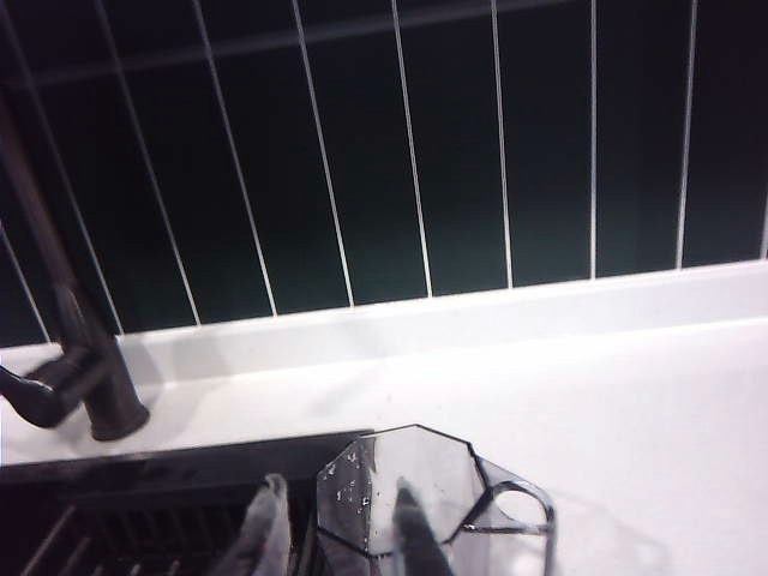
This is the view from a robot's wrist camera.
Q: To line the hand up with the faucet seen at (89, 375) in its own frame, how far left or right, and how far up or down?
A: The sideways and vertical offset from the gripper's axis to the faucet seen at (89, 375) is 24.0 centimeters left and 21.1 centimeters down.
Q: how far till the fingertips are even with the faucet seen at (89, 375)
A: Close to 27.3 centimeters.
